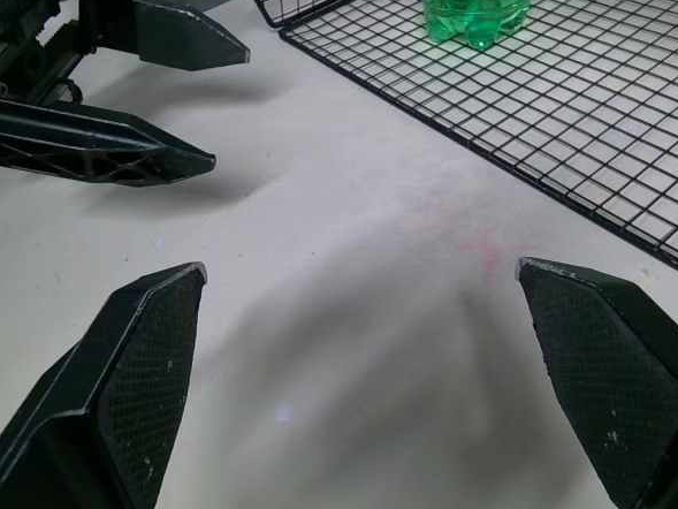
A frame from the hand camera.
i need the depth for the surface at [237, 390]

5.7 in

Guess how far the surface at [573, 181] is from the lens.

7.4 in

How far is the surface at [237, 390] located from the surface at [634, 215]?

6.2 in

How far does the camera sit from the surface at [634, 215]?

6.8 in

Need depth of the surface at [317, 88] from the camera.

9.9 in

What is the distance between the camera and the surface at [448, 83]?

9.5 in

